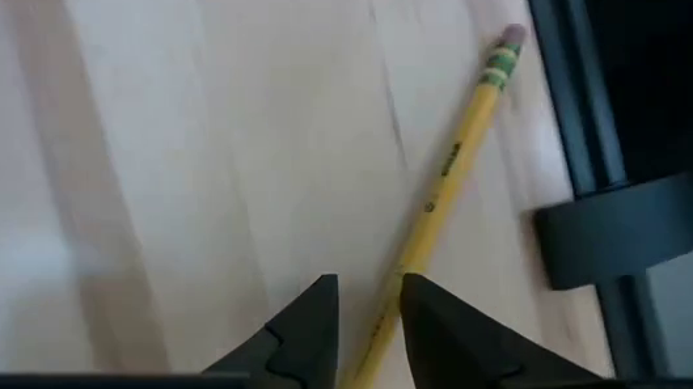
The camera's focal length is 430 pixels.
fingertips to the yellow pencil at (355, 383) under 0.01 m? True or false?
False.
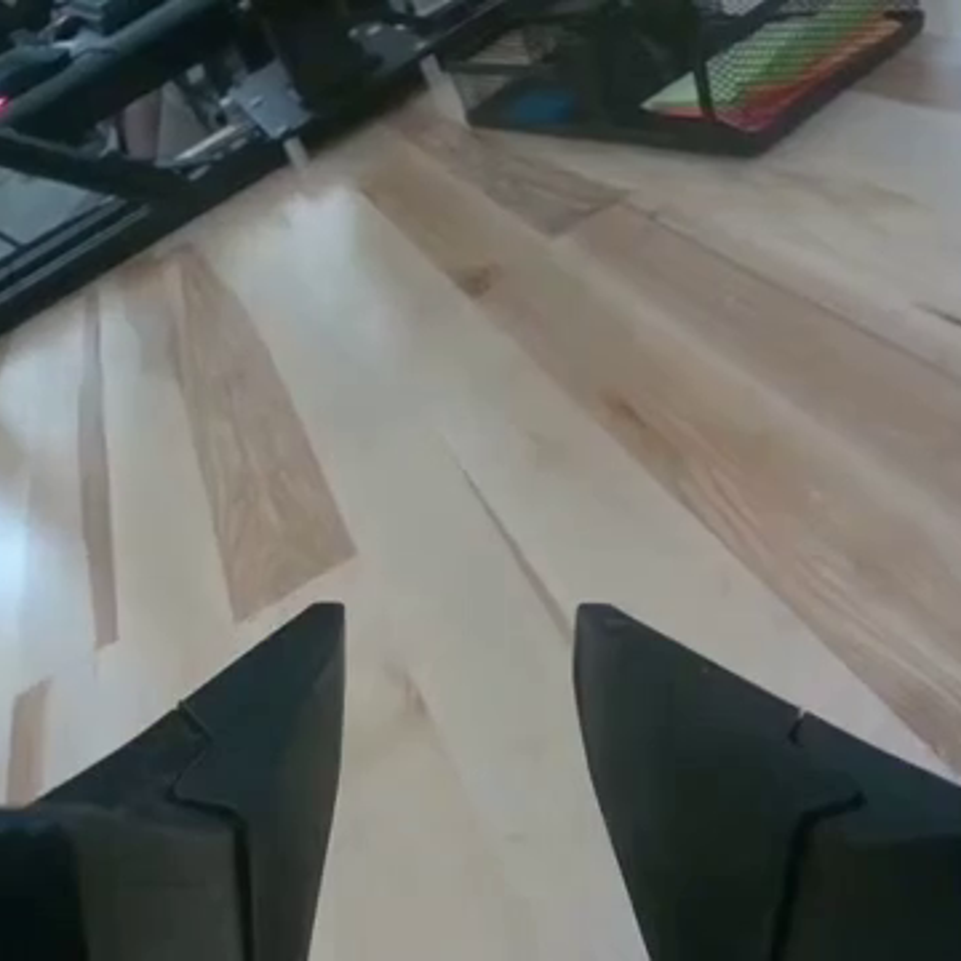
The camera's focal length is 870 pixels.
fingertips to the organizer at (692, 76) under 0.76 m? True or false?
True.
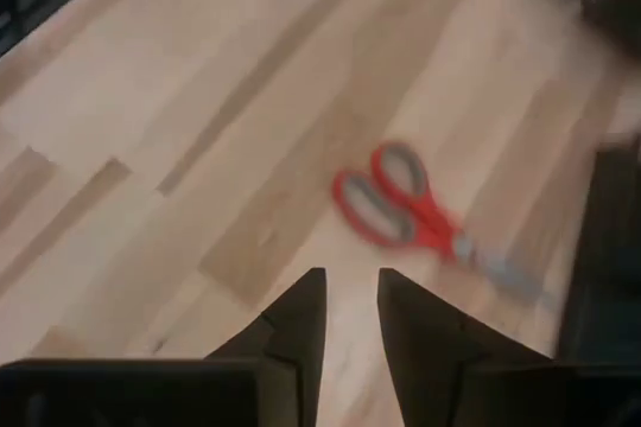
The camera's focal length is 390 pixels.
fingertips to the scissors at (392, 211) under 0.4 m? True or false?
True.
